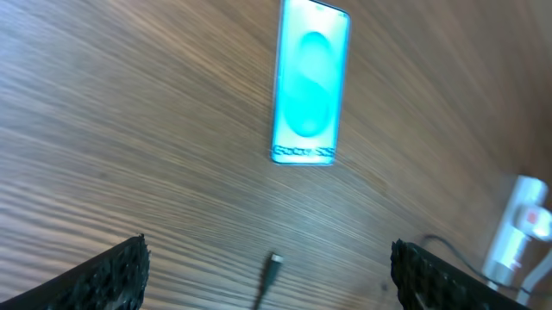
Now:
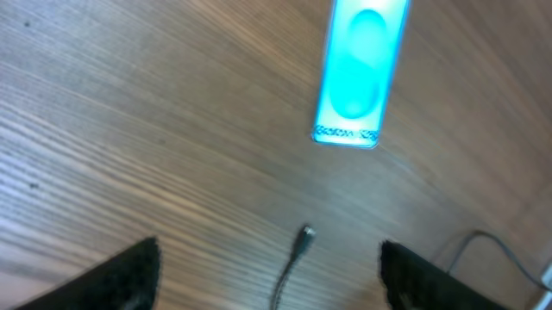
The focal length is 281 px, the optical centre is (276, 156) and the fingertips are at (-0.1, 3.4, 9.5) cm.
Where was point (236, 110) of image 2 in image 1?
[190, 134]
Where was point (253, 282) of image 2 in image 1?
out of view
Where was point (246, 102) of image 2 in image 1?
[199, 125]
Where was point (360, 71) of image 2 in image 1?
[311, 89]
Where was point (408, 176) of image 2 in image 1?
[364, 190]
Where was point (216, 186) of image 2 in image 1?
[171, 221]
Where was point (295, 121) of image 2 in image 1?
[252, 142]
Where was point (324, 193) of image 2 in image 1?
[288, 215]
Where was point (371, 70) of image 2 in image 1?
[321, 88]
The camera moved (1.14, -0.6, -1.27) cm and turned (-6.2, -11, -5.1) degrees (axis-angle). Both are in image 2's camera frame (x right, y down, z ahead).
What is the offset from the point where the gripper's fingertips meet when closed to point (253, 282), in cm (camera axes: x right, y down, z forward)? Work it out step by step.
Same point in image 1: out of view, so can't triangulate
Estimated depth ≈ 28.4 cm
Right of the camera = (x − centre x) × depth / focal length = (253 − 276) × 28.4 / 281 = -2.3 cm
Down from the camera = (y − centre y) × depth / focal length = (282 − 156) × 28.4 / 281 = 12.7 cm
From the fingertips = (right, down, depth) − fingertips = (-2.3, 12.7, 28.4) − (-0.1, 3.4, 9.5) = (-2.2, 9.3, 18.9) cm
Would closing now pinch that exact spot? no
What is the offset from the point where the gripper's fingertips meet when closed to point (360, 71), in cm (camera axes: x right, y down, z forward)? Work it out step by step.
Same point in image 1: (311, 89)
Lens distortion: small
Without the rotation = (311, 89) rotated by (6.2, 11, 5.1) degrees = (378, 58)
Disparity in x = 378 − 360 = 18 px
Pixels from centre = 378 − 276 = 102 px
Depth = (focal length × move right − pixels from centre × move ahead) / disparity = (281 × 1.14 − 102 × (-1.27)) / 18 = (320.34 − (-129.54)) / 18 = 449.88 / 18 = 25.0 cm
Right of the camera = (x − centre x) × depth / focal length = (360 − 276) × 25.0 / 281 = 7.5 cm
Down from the camera = (y − centre y) × depth / focal length = (71 − 156) × 25.0 / 281 = -7.6 cm
From the fingertips = (right, down, depth) − fingertips = (7.5, -7.6, 25.0) − (-0.1, 3.4, 9.5) = (7.6, -11.0, 15.5) cm
Would closing now pinch that exact spot? no
